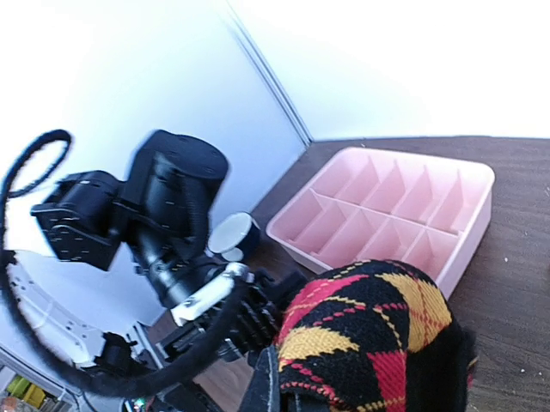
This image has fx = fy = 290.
Query: I need the actual distance from the point at (178,106) to the point at (241,155), not the on-screen one.
Result: roughly 22 cm
Query: I need the actual distance from the point at (192,294) to the point at (119,142), not the on-screen one.
Result: roughly 52 cm
Query: I need the actual distance from the point at (168,54) to the point at (69,80), not the on-screen one.
Result: roughly 25 cm
Query: From the camera's viewpoint, is the point at (119,142) closer in than the point at (192,294)? Answer yes or no.
Result: no
Query: Depth to the point at (168,54), please.
Result: roughly 62 cm
Query: Compute the depth of the point at (270,56) in camera coordinates.
Result: roughly 76 cm
Query: Estimate the distance from the camera to the point at (69,80).
Result: roughly 48 cm
